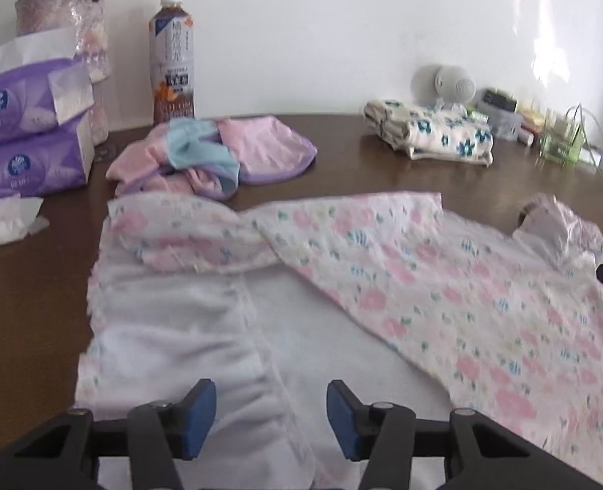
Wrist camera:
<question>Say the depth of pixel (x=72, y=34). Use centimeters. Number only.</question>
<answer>29.5</answer>
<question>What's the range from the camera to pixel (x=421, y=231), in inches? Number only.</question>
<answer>12.2</answer>
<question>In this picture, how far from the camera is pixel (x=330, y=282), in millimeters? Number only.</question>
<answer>240</answer>
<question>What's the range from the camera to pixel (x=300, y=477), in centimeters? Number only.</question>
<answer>13.2</answer>
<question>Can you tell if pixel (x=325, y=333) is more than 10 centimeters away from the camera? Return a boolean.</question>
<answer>true</answer>
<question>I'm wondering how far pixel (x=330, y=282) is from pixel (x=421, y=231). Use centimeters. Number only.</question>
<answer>11.4</answer>
